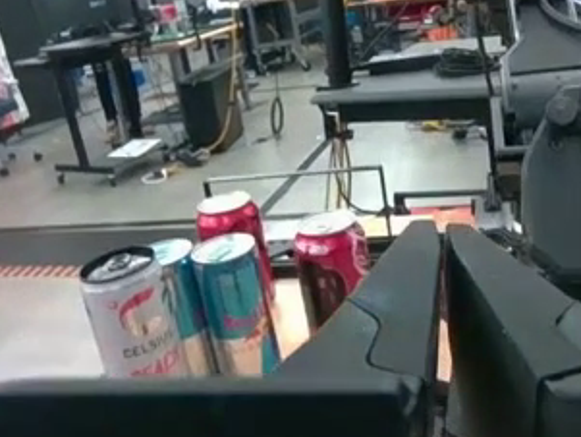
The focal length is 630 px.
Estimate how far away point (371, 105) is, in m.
1.208
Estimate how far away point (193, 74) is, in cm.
461.1
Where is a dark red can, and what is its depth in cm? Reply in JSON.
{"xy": [329, 242], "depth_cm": 53.6}
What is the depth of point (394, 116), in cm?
119.4
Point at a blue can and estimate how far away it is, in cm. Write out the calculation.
Pixel: (226, 258)
Opposite edges: (205, 313), (265, 300)
Size in the image = sqrt((265 - 205)**2 + (313 - 300)**2) = 61 px
True size ~ 4.9 cm
Depth = focal length * true size / size in the image = 630 * 4.9 / 61 = 50.6 cm
